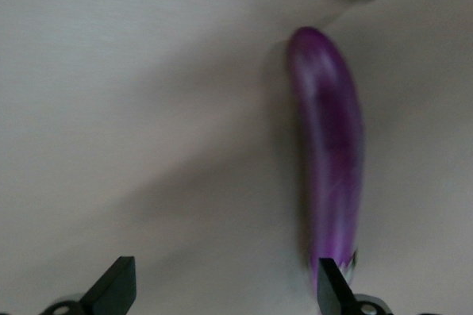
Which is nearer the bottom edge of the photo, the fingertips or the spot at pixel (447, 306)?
the spot at pixel (447, 306)
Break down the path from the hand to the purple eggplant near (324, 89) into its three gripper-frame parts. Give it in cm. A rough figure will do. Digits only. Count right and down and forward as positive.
6, -10, 4
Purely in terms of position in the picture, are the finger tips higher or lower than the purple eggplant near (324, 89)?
lower
